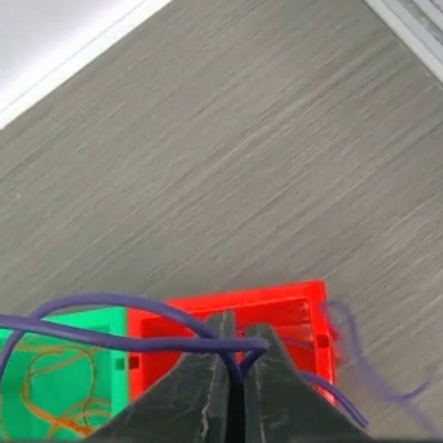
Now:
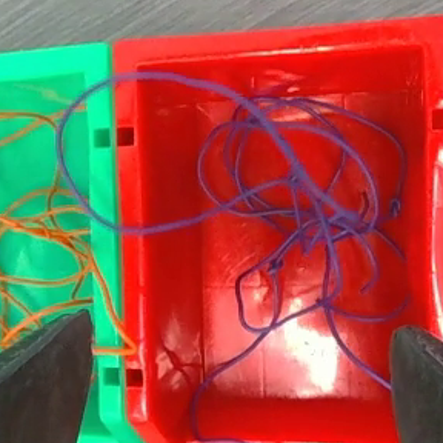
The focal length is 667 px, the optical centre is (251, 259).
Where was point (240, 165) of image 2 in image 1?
hidden
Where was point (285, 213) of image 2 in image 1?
hidden
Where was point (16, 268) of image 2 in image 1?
out of view
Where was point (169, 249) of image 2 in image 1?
hidden
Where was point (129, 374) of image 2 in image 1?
out of view
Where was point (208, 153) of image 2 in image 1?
hidden
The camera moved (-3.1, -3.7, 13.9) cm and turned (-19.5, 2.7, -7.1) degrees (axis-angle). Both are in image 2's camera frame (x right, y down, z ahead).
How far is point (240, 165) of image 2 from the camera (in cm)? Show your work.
Match in image 1: hidden, so can't triangulate
Depth by eye: about 31.1 cm
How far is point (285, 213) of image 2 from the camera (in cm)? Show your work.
Match in image 1: hidden, so can't triangulate
Depth by eye: about 30.9 cm
